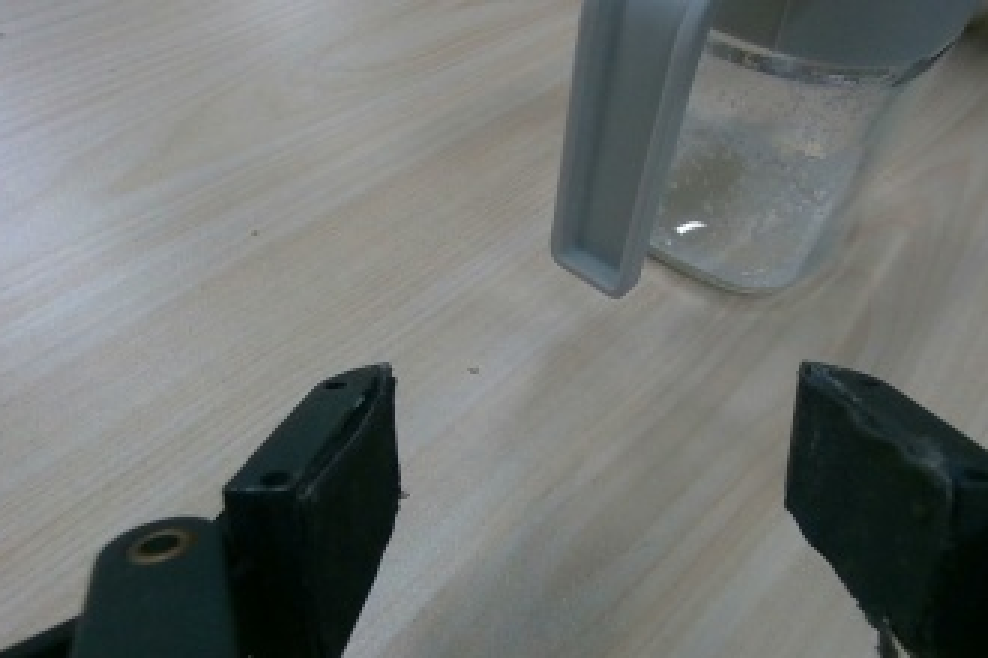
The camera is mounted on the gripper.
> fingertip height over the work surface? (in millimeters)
38 millimetres.
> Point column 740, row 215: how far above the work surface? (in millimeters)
28 millimetres.
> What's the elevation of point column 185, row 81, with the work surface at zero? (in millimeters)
0 millimetres.
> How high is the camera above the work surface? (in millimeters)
133 millimetres.
